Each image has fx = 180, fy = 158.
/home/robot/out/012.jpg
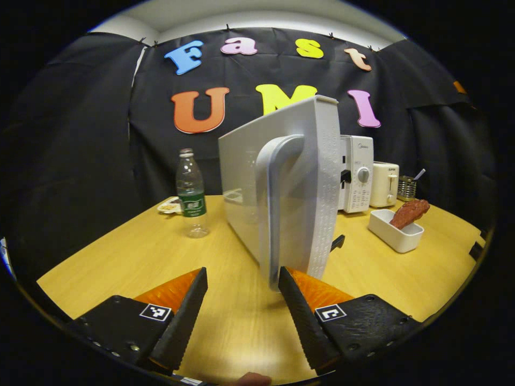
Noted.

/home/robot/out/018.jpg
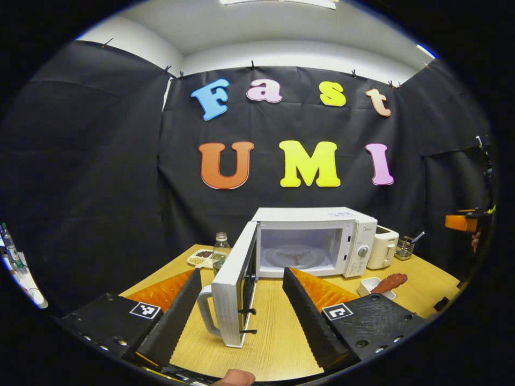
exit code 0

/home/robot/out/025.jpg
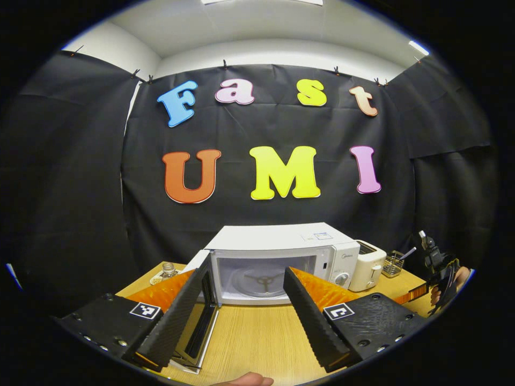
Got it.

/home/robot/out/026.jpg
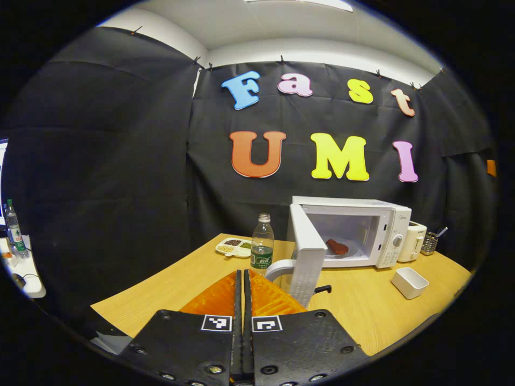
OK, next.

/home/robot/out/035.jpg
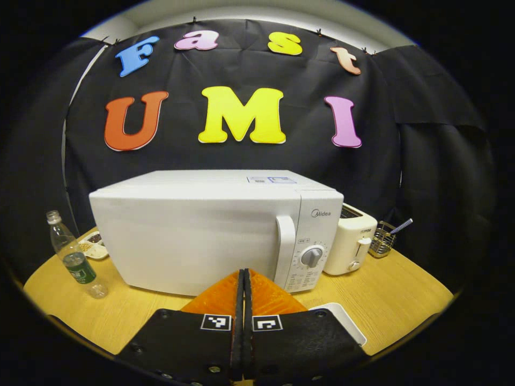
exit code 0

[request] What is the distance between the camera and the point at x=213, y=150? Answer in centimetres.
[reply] It's roughly 65.7 centimetres from the lens.
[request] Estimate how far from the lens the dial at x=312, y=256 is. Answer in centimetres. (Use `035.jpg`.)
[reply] I'd estimate 25.9 centimetres.
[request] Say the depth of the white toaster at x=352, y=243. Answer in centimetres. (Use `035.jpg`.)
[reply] 32.9 centimetres.
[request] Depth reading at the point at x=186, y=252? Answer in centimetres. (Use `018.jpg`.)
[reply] That's 69.7 centimetres.
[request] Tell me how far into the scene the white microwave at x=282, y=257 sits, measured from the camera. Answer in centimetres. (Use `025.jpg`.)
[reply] The depth is 39.5 centimetres.
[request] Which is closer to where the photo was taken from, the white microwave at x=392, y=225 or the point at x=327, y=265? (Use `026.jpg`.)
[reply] The white microwave at x=392, y=225, I think.
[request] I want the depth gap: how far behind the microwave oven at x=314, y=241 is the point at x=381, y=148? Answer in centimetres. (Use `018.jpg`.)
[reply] Around 18.0 centimetres deeper.
